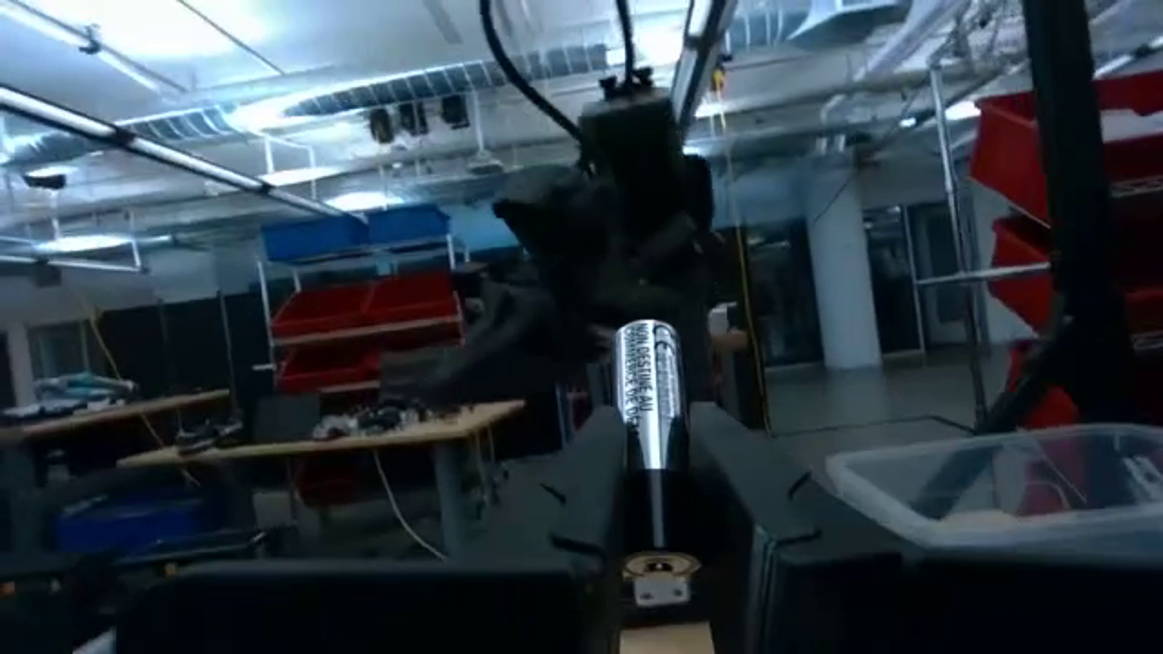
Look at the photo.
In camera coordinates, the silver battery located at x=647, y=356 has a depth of 113 millimetres.
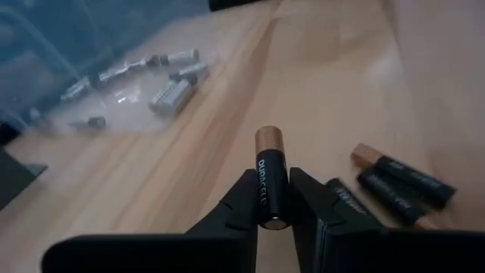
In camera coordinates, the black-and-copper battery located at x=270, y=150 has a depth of 108 millimetres.
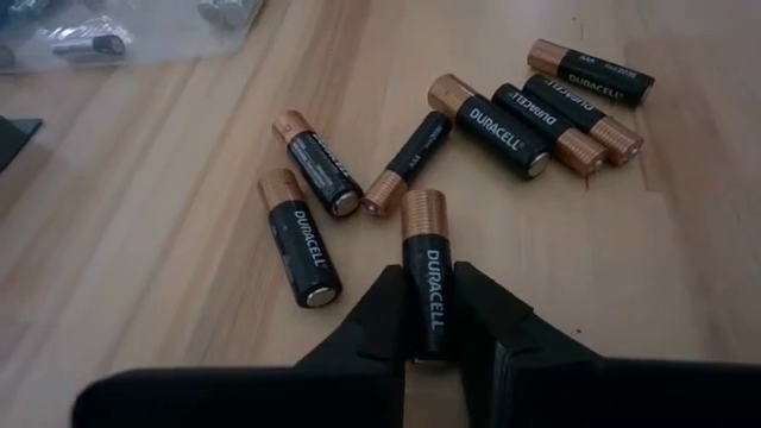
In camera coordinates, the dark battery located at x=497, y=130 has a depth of 120 millimetres.
